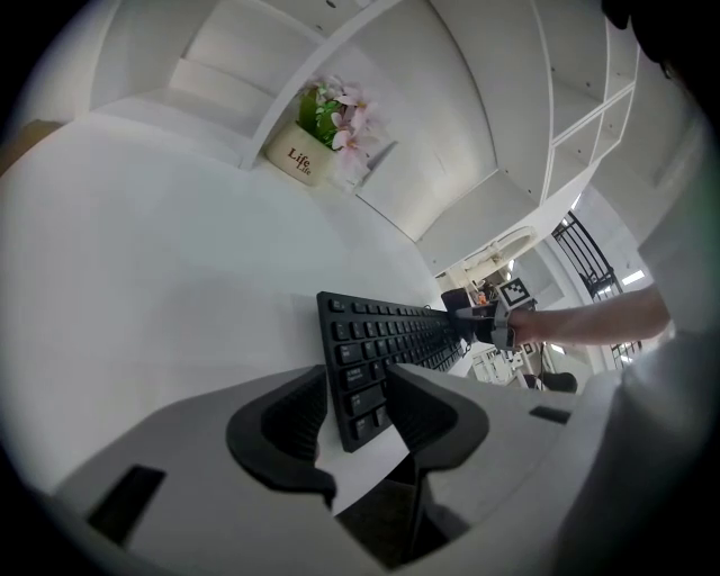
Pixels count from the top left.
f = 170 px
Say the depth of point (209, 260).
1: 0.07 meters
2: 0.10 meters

2

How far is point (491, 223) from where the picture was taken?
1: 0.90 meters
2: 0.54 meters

2

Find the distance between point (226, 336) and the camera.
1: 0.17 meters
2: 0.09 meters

2

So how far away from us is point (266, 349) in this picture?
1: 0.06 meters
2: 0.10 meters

2

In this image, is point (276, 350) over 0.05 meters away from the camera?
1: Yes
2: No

1

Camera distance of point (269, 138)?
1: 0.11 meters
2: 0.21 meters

2

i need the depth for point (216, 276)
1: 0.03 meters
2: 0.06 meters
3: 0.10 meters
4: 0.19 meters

3

